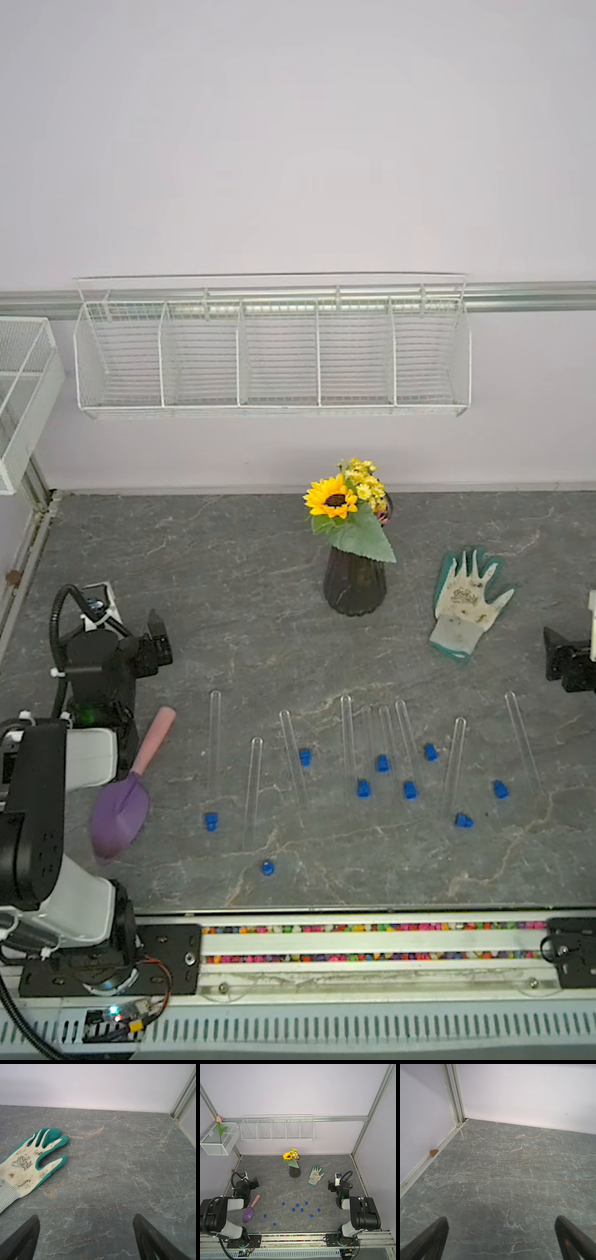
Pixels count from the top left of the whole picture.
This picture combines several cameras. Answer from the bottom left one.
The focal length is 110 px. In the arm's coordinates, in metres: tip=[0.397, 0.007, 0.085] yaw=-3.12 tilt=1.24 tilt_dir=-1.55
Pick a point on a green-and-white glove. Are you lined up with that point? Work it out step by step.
Green-and-white glove: at (16, 1172)
Where the gripper would land if it went straight down: (87, 1240)
Offset right in the picture ≈ -0.126 m
Offset up in the picture ≈ 0.091 m
Picture right, in the arm's axes = (cos(yaw), sin(yaw)) = (cos(-3.12), sin(-3.12)) = (-1.000, -0.022)
Picture up, in the arm's axes = (-sin(yaw), cos(yaw)) = (0.022, -1.000)
Move = offset right × picture right + offset up × picture up = -0.126 × (-1.000, -0.022) + 0.091 × (0.022, -1.000) = (0.128, -0.088) m
Target = tip + move = (0.397, 0.007) + (0.128, -0.088) = (0.525, -0.081) m
Length of the move = √(0.128² + (-0.088)²) = 0.155 m
Lined up (within 0.02 m)? 0.155 ≥ 0.02, so no
